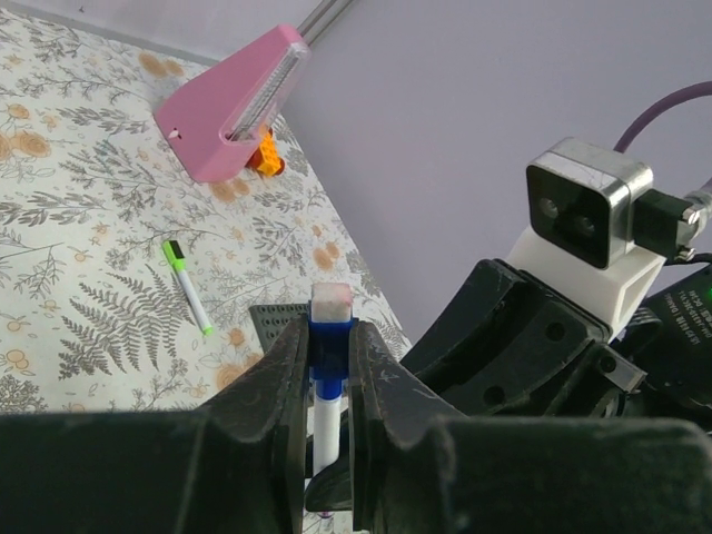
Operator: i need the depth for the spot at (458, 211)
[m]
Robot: 0.779 metres
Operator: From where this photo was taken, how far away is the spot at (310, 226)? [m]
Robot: 0.737 metres
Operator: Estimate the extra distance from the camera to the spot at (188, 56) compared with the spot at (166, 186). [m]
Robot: 0.178 metres
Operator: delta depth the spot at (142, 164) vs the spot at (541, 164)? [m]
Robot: 0.343 metres
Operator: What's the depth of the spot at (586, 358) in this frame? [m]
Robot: 0.177 metres
